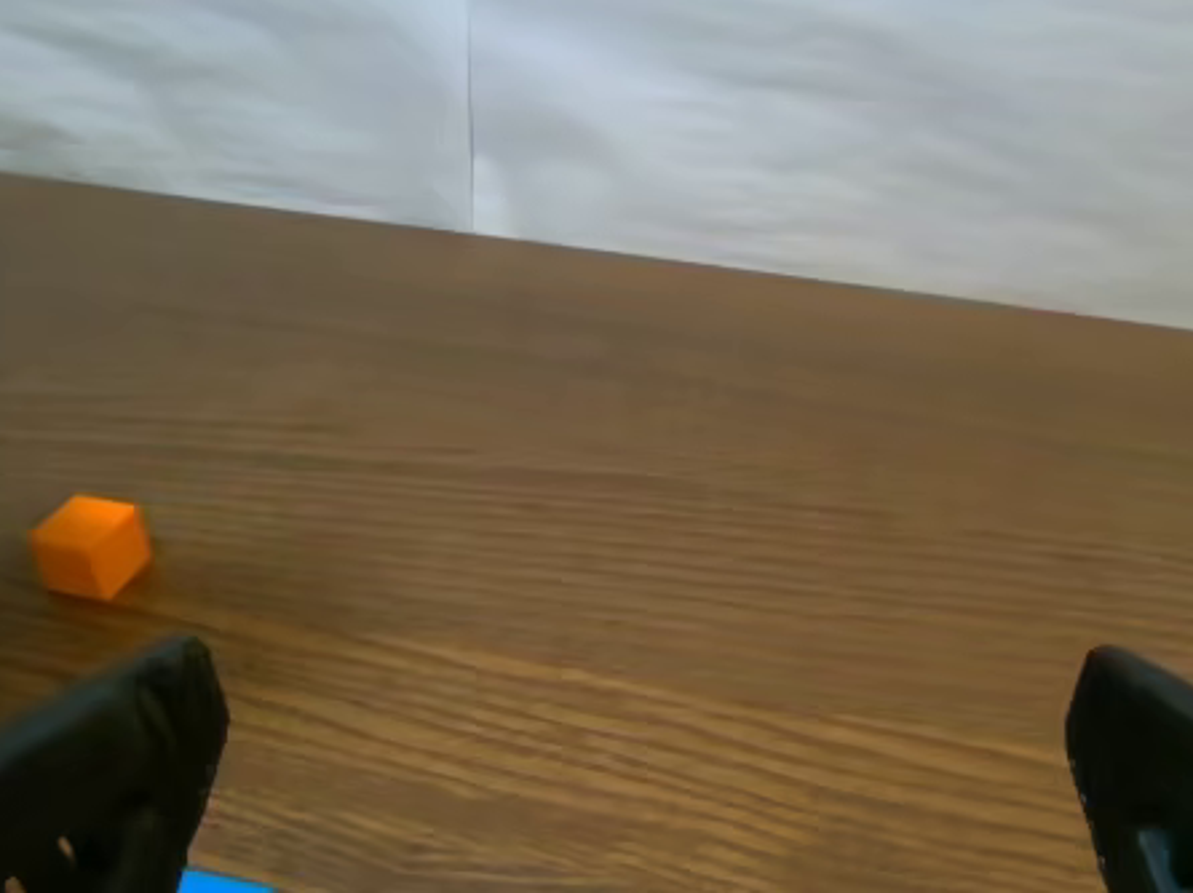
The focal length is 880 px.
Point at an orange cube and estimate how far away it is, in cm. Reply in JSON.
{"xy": [92, 536], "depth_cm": 32.3}
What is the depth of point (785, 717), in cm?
30.6
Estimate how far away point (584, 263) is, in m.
0.625
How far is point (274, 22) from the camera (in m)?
0.598
